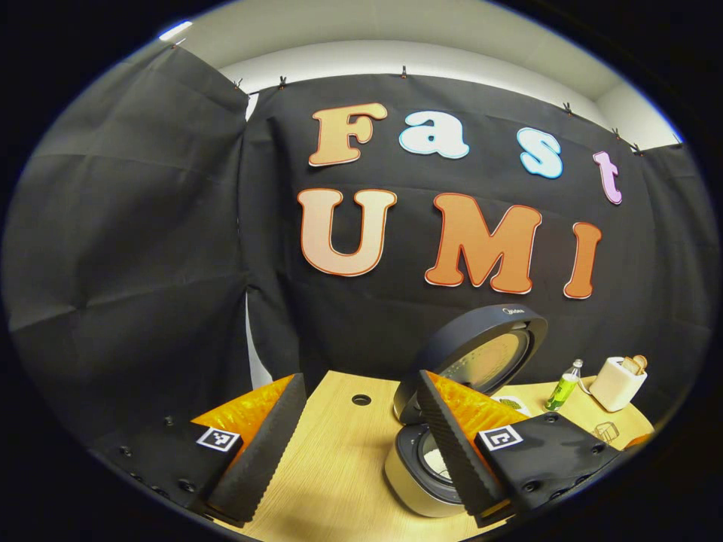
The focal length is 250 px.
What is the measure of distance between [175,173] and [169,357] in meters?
0.602

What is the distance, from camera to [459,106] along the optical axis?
615 millimetres

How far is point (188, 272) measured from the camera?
0.577 m

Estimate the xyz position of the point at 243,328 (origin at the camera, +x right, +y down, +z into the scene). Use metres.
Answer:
(-0.483, 0.266, 0.877)

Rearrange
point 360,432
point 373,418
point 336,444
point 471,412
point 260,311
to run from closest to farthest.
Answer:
point 471,412
point 336,444
point 360,432
point 373,418
point 260,311

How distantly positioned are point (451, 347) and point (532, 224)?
24.45 inches

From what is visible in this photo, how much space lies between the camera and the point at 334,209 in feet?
2.484

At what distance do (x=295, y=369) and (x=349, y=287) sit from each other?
1.870 ft

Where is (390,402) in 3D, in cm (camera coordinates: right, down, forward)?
(8.7, 44.0, 61.0)

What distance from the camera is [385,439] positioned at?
1.446 feet

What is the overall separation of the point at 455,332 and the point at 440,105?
866 millimetres

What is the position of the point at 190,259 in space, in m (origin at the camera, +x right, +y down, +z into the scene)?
(-0.507, -0.042, 0.587)

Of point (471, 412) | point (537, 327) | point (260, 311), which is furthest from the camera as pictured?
point (260, 311)

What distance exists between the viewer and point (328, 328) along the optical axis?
0.838 metres

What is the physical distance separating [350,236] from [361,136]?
0.406m

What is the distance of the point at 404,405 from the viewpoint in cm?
27.8

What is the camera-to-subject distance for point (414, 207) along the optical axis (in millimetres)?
686

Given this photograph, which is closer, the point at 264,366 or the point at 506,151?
the point at 506,151

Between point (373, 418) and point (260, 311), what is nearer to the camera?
point (373, 418)

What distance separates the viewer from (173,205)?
1.663 feet

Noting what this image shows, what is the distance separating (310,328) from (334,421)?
0.442m

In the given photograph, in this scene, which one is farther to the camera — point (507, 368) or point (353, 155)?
point (353, 155)

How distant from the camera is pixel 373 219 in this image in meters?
0.723
